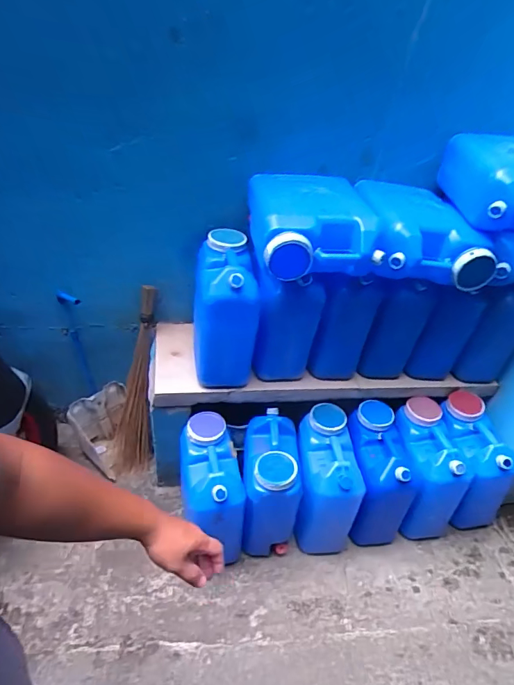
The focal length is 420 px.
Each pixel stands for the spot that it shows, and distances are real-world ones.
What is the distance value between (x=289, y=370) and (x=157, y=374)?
17.66 inches

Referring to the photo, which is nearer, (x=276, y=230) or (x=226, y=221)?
(x=276, y=230)

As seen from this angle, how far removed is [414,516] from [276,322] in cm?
81.6

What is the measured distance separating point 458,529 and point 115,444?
135.4 centimetres

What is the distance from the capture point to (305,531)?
1387 mm

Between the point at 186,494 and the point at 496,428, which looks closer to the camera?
the point at 186,494

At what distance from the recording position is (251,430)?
55.44 inches

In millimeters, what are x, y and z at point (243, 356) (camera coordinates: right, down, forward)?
(-44, 46, 1357)

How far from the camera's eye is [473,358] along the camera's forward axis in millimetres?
1518

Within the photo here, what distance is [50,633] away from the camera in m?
1.198

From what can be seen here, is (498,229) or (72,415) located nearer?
(498,229)

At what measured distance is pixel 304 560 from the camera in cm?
143.5

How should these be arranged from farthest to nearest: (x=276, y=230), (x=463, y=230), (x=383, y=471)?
(x=383, y=471), (x=463, y=230), (x=276, y=230)

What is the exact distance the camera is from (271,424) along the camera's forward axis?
4.563 feet

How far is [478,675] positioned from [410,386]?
2.820 feet

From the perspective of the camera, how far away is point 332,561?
1448 mm

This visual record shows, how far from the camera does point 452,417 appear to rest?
1.519 m

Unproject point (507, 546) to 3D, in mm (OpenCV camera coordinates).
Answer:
(920, 749, 1545)

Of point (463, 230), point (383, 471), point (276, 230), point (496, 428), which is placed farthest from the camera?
point (496, 428)

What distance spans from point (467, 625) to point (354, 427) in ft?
2.230

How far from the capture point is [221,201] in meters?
1.397

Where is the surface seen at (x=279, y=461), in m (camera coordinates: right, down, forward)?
(0.067, 0.352, 1.242)

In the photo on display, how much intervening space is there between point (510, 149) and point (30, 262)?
1.495 m
